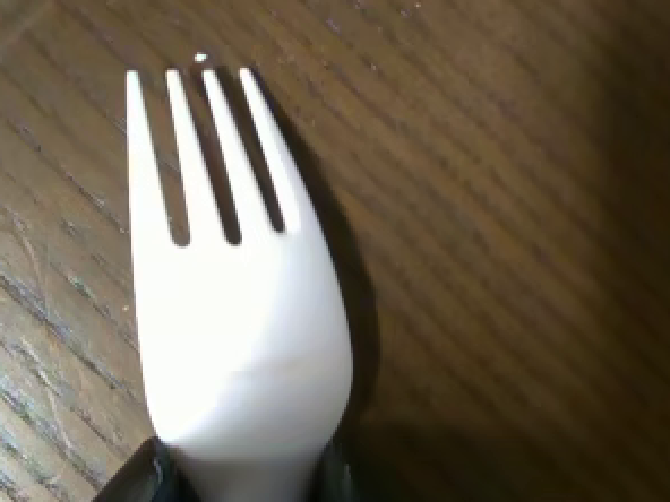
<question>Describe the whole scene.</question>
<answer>A smooth white fork is seen from above on a brown surface with visible wood grain, its tines pointing toward the top of the photo. Dark gripper parts show at the bottom edge on either side of the fork. The fork casts a shadow to its right, and the right side of the surface is darker than the left.</answer>
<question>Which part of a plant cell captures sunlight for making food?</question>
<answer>The chloroplast</answer>
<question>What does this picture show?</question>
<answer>A white fork with four tines lies on a brown wooden surface, with dark gripper tips partly visible at the bottom edge.</answer>
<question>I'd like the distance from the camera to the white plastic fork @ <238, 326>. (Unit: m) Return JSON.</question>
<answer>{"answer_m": 0.096}</answer>
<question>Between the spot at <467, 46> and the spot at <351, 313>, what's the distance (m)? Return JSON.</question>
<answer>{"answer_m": 0.039}</answer>
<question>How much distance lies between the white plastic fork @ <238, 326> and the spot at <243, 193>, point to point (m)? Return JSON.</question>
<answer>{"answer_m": 0.018}</answer>
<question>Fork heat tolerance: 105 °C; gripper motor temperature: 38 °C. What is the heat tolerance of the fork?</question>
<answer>105 °C</answer>
